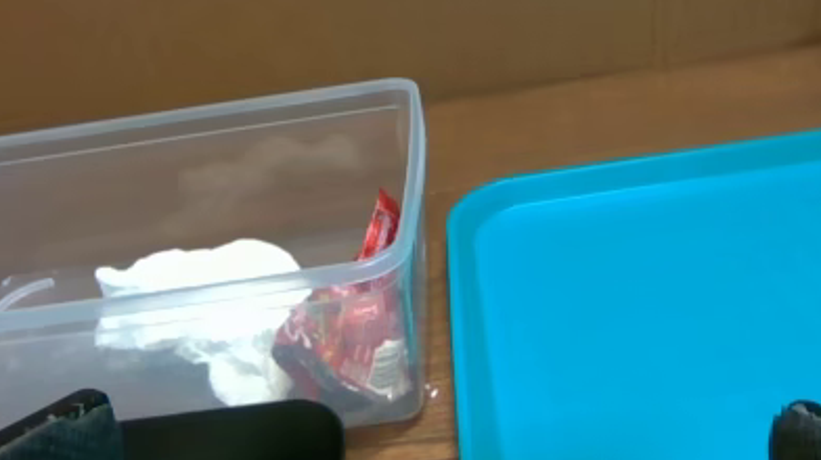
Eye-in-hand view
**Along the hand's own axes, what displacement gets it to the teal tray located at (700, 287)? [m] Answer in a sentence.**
Go 0.130 m to the right, 0.129 m down and 0.223 m forward.

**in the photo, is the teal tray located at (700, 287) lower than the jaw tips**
No.

